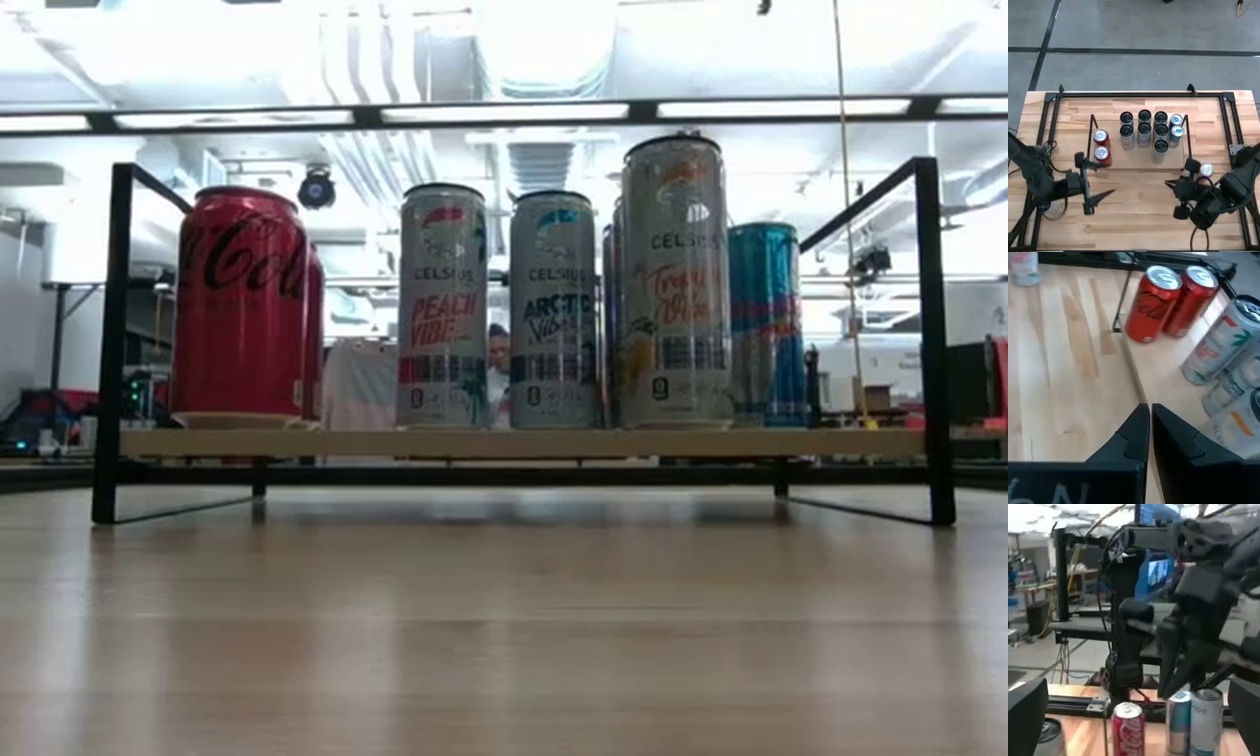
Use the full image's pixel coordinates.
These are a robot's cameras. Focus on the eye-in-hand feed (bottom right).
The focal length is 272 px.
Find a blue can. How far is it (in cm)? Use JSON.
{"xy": [1179, 724], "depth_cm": 53.5}
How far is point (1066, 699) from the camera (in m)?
0.802
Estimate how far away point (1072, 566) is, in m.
1.199
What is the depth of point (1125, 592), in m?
0.609
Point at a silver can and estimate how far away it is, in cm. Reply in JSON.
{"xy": [1205, 728], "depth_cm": 49.3}
